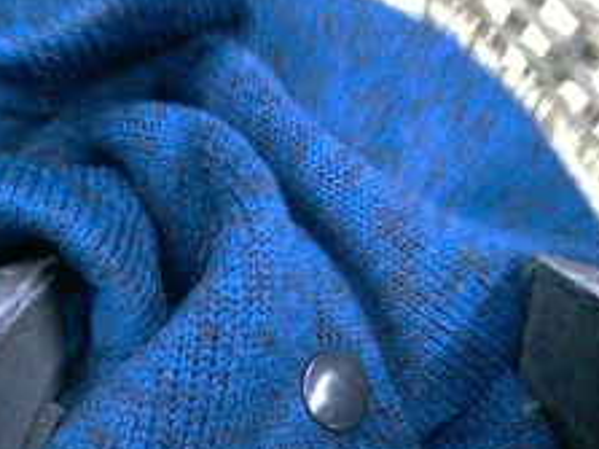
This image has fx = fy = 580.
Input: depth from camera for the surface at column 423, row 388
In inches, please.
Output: 3.3 in or so.
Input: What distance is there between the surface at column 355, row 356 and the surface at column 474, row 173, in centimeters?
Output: Around 4.2 cm.
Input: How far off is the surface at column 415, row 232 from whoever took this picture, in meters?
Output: The camera is 0.087 m from the surface at column 415, row 232.
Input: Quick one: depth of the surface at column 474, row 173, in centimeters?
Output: Roughly 10.4 cm from the viewpoint.
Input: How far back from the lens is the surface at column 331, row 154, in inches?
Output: 3.5 in, roughly.
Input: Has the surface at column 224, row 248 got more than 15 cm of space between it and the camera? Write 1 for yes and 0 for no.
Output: 0
